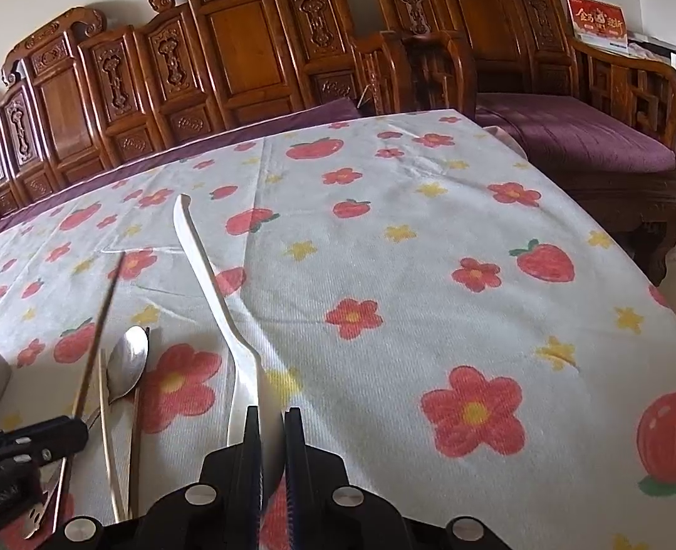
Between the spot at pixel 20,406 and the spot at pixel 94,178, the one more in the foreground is the spot at pixel 20,406.
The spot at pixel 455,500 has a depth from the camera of 5.7 inches.
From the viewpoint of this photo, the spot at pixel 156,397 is 8.3 inches away.
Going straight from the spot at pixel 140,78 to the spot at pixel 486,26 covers 46.1 inches.
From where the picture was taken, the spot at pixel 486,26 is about 40.8 inches away.
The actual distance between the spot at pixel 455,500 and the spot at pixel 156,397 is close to 7.2 inches.
